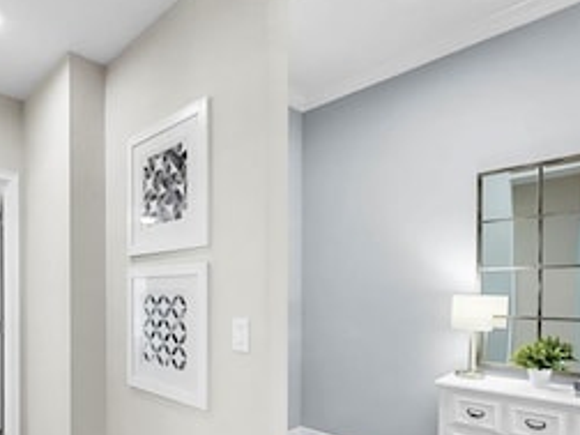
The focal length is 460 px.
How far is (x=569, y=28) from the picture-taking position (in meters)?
2.86

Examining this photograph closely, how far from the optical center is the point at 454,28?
10.1 ft

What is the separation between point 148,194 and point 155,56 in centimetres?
61

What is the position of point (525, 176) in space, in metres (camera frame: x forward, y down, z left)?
(2.92, -0.17, -1.20)

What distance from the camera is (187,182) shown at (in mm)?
1865

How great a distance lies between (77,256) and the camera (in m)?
2.13

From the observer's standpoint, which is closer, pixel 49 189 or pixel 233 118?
pixel 233 118

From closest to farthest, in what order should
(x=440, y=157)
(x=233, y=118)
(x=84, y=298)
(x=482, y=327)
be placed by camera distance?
(x=233, y=118) < (x=84, y=298) < (x=482, y=327) < (x=440, y=157)

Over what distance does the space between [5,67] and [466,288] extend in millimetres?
2878

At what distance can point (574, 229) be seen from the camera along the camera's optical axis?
2.75 m

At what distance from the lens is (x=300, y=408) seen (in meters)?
3.56

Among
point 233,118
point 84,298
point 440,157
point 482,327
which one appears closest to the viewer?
point 233,118

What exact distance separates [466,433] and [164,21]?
98.1 inches

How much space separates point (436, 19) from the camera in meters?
2.95

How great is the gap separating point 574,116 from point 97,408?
286 centimetres

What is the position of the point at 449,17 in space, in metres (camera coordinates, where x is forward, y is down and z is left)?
(2.95, -1.03, -0.77)

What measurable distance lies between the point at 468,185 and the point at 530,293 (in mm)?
708

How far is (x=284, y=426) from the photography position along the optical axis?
5.00 ft

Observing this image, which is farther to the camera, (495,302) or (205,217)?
(495,302)

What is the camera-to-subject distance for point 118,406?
209 centimetres

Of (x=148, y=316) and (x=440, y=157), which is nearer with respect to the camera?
(x=148, y=316)

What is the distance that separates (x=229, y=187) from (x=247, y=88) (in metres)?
0.34

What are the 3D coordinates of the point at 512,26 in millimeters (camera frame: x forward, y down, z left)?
(3019, -977, -1106)
